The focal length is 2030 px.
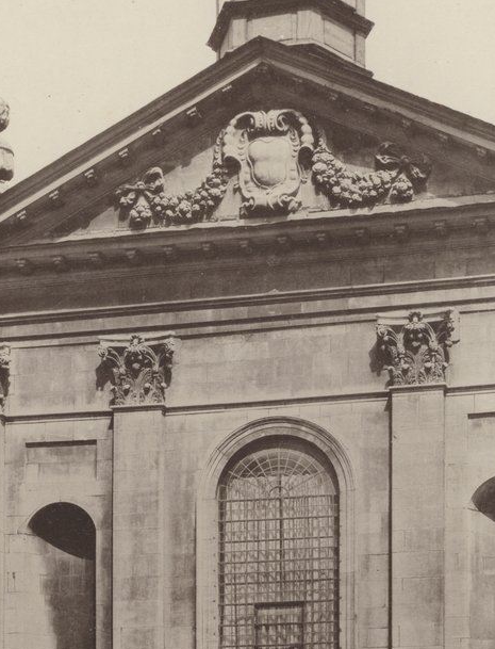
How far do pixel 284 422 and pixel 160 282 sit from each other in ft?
11.8

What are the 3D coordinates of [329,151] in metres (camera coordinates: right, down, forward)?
(1.43, -3.01, 35.56)

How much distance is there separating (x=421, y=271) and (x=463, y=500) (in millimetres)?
4032

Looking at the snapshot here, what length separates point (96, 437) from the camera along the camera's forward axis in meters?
36.4

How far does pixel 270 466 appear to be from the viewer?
1386 inches

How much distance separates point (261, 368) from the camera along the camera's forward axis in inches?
1399

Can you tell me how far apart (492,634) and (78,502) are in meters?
7.85

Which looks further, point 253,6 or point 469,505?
point 253,6

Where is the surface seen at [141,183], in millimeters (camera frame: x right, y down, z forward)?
(-1897, -2507, 36555)

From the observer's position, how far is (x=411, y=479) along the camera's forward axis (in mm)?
33777

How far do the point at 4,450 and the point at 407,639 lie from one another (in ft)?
27.6

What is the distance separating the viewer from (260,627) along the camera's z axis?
34.8 metres

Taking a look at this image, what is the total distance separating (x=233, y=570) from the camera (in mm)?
35223

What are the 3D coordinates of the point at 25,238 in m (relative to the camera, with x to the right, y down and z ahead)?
(-4.04, -1.57, 37.32)

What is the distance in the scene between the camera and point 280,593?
34.8 metres

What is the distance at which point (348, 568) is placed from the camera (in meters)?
34.0

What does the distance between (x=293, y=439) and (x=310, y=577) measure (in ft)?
7.82

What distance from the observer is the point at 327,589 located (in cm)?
3448

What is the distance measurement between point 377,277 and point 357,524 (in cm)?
429

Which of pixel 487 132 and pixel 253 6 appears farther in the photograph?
pixel 253 6
